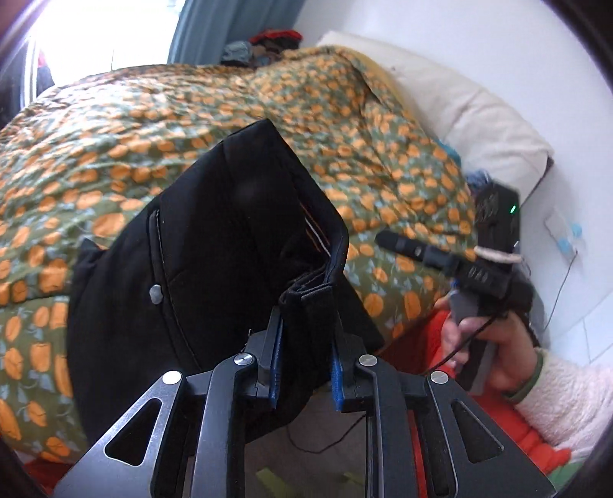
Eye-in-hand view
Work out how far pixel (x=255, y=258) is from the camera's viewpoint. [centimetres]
14.0 centimetres.
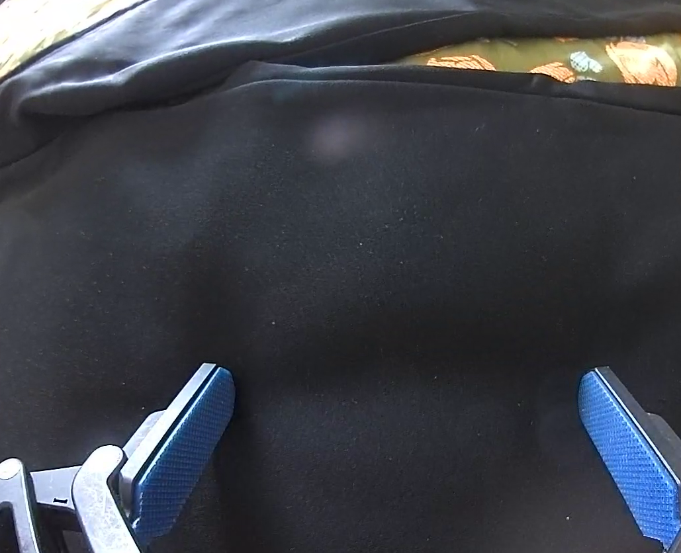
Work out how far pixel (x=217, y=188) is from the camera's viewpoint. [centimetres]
12.7 centimetres.
